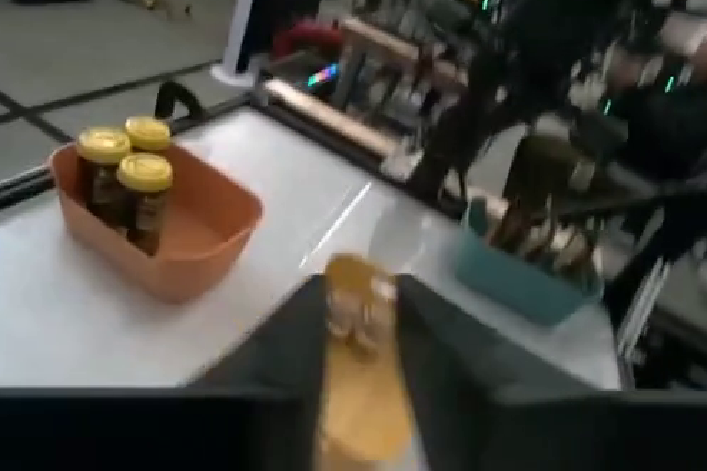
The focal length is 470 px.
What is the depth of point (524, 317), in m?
0.660
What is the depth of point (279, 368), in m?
0.063
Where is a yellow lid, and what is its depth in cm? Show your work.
Pixel: (145, 169)
Edges: (118, 173), (172, 173)
Span in the image = 172 - 118 = 54 px
Actual span ≈ 4.9 cm
Depth = focal length × actual span / span in the image = 470 × 4.9 / 54 = 42.6 cm
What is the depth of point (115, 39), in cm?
290.5
